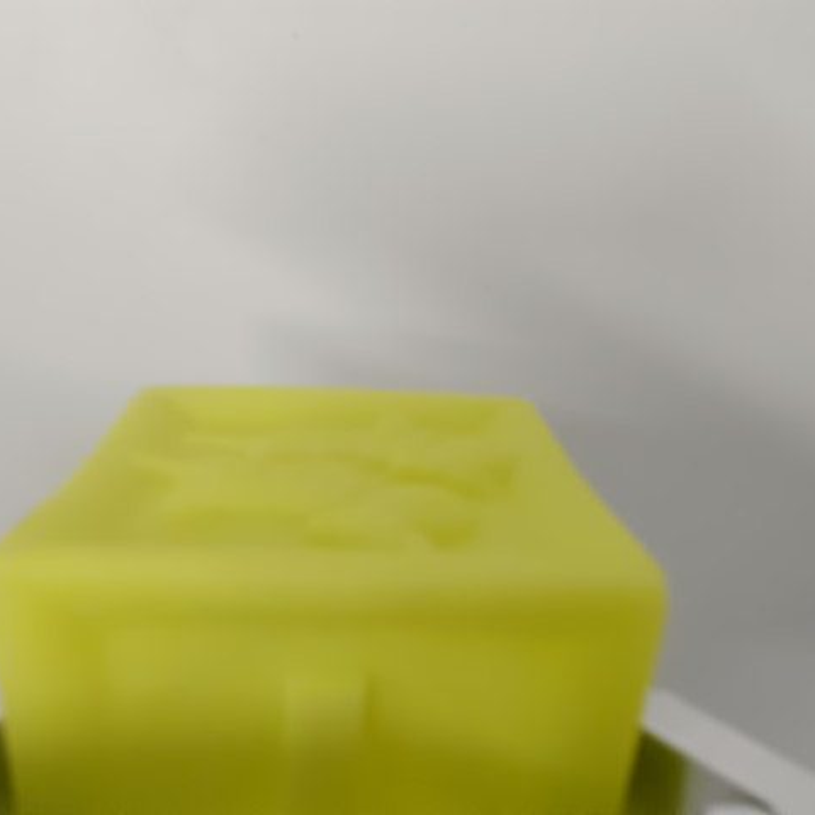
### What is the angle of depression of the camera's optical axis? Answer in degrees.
about 75°

